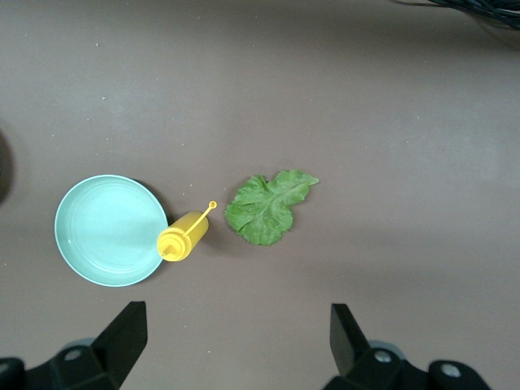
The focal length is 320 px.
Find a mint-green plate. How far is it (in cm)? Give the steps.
Position in the image: (110, 219)
Endpoints: (100, 284), (119, 176)
Span in pixels = sqrt((119 - 100)^2 + (284 - 176)^2) = 110 px
True span: about 19.5 cm
Distance = focal length * true span / span in pixels = 320 * 19.5 / 110 = 56.7 cm
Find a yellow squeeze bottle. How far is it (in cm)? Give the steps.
Position in the image: (179, 239)
Endpoints: (162, 257), (216, 202)
Span in pixels = sqrt((216 - 162)^2 + (257 - 202)^2) = 77 px
True span: about 10.0 cm
Distance = focal length * true span / span in pixels = 320 * 10.0 / 77 = 41.6 cm
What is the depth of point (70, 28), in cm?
52.5
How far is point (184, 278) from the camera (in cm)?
57.7
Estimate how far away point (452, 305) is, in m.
0.582
